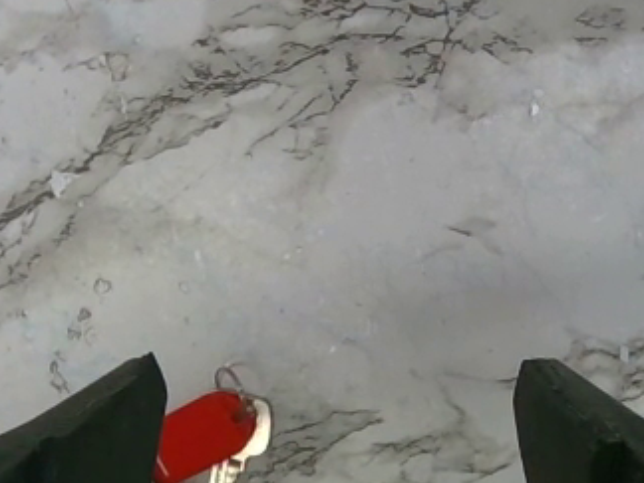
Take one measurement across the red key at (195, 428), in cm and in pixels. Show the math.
Actual size ≈ 2.2 cm
Opposite edges: (184, 406), (214, 466)
Size in the image = √((214 - 184)² + (466 - 406)²) = 67 px
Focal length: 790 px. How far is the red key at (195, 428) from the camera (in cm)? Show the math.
Distance from the camera = focal length · actual size / size in the image = 790 · 2.2 / 67 = 25.9 cm
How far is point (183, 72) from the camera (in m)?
0.250
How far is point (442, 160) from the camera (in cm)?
24.2
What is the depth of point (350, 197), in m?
0.247
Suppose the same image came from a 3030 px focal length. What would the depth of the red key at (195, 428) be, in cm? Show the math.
Distance from the camera = focal length · actual size / size in the image = 3030 · 2.2 / 67 = 99.5 cm
